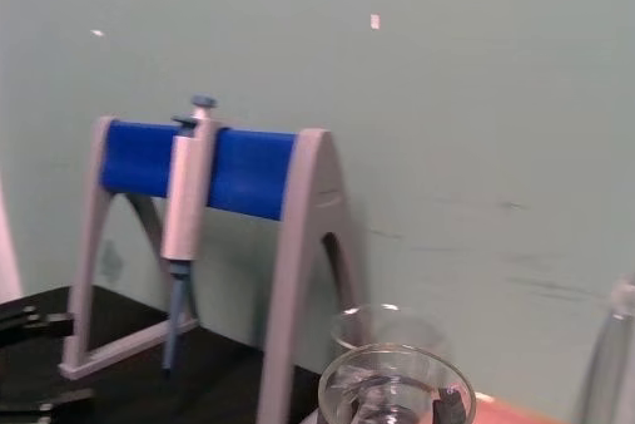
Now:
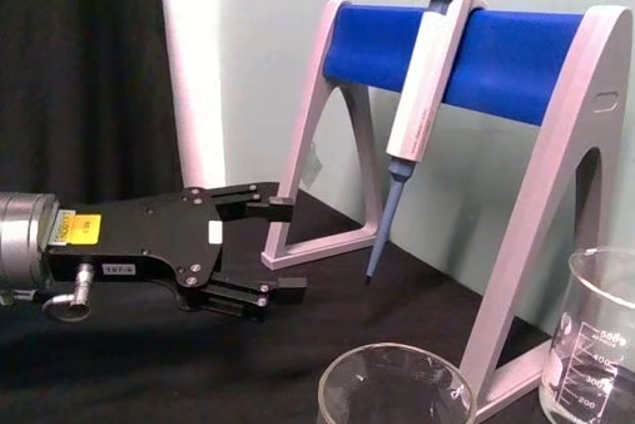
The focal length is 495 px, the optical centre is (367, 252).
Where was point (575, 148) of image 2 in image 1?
[310, 236]
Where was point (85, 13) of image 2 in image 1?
out of view
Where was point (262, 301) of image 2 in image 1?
[44, 420]
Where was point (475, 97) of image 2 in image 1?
[230, 200]
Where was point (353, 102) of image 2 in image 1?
[139, 204]
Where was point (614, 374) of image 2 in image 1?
hidden
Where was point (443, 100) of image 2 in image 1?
[208, 205]
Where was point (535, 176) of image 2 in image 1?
[284, 261]
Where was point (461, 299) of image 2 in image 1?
hidden
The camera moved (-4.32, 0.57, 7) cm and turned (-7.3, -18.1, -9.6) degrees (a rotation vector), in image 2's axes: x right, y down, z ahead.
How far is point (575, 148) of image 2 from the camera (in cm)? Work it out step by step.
Match in image 1: (310, 236)
Lens distortion: small
With the camera's turn undone = (310, 236) rotated by (7.3, 18.1, 9.6) degrees = (477, 175)
Shift in x = 477 - 575 = -98 px
Pixels from centre = 477 - 367 = 110 px
Depth = (focal length × move right - pixels from centre × move ahead) / shift = (495 × (-4.32) - 110 × 7) / (-98) = (-2138.4 - 770) / (-98) = -2908.4 / (-98) = 29.7 cm
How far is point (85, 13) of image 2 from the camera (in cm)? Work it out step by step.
Match in image 1: out of view, so can't triangulate
Depth ≈ 78.5 cm
